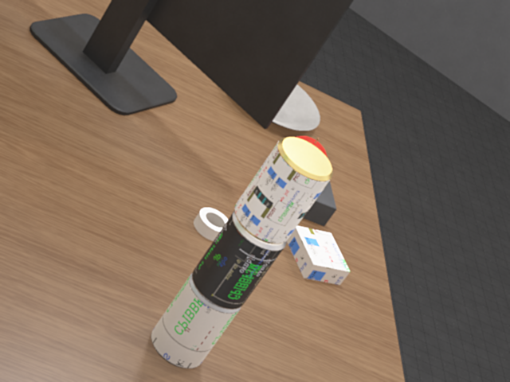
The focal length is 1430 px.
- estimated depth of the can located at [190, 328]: 1.74 metres.
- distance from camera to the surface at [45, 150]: 1.99 metres.
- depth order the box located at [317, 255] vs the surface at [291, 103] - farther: The surface at [291, 103].
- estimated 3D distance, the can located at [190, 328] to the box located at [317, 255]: 0.40 metres.
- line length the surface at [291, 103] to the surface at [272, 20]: 0.42 metres.
